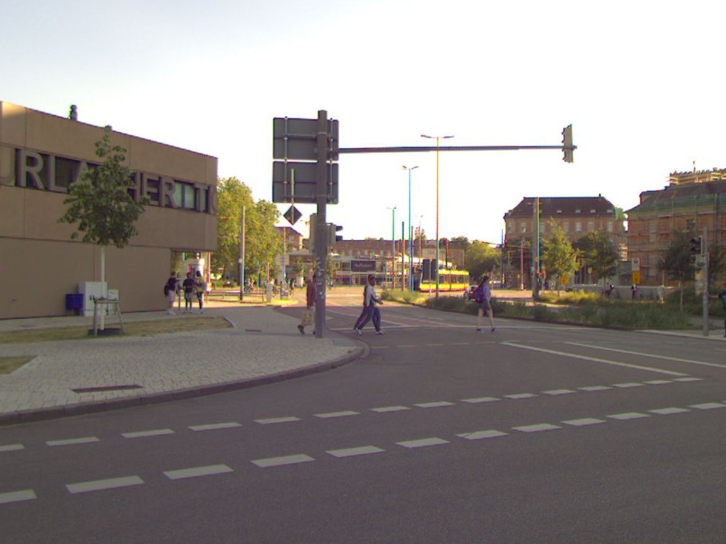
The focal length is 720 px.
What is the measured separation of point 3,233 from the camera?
85.2 feet

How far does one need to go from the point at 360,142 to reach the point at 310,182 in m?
1.81

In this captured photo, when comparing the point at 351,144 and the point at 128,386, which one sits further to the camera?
the point at 351,144

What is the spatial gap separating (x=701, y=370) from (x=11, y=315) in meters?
22.1

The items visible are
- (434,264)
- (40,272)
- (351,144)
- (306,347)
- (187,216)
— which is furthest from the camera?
(434,264)

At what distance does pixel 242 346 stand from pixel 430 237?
62.6 metres

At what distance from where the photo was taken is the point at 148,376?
10336 mm

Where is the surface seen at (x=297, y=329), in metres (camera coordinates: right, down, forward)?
(-1.87, 1.58, 20.55)

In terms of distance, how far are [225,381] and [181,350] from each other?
4374 millimetres

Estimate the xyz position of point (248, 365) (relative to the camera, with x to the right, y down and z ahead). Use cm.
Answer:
(-191, 148, 1201)

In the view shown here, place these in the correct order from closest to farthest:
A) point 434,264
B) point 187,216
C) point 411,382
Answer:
point 411,382 → point 187,216 → point 434,264

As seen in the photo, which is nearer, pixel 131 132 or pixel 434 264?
pixel 131 132

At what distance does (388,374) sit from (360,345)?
16.9ft

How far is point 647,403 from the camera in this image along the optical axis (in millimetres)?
8508

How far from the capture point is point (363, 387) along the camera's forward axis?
9.98 metres

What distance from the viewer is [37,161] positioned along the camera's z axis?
1083 inches

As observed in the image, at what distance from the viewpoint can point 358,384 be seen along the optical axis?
10051mm

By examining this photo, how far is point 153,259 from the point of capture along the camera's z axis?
3316cm

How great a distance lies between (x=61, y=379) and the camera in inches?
403

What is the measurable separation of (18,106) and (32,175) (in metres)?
2.49

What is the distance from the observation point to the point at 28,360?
43.6 ft

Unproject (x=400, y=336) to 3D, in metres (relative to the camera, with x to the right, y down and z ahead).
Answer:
(0.95, 1.60, 18.62)
